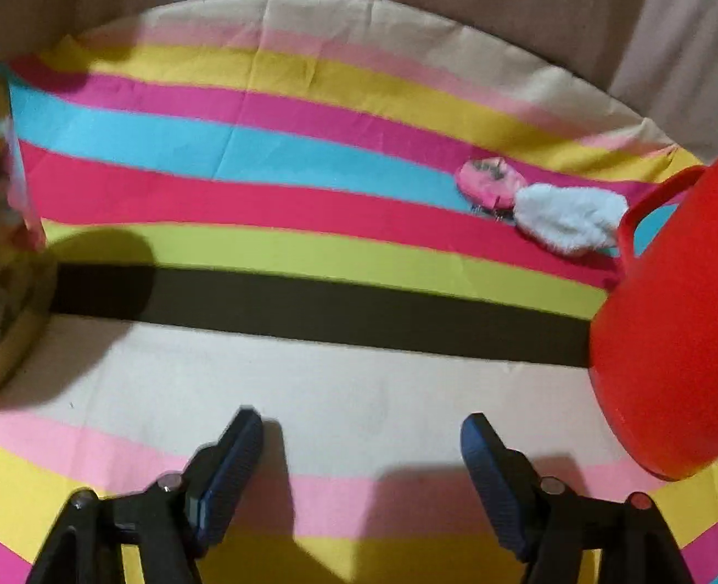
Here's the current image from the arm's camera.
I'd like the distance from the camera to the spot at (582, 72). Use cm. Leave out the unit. 26.5
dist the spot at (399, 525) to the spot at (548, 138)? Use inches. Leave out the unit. 15.2
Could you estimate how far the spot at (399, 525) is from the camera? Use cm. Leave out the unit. 9.7
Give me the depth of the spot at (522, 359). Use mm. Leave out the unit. 163
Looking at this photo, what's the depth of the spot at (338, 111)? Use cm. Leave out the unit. 29.2
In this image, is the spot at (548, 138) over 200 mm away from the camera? yes
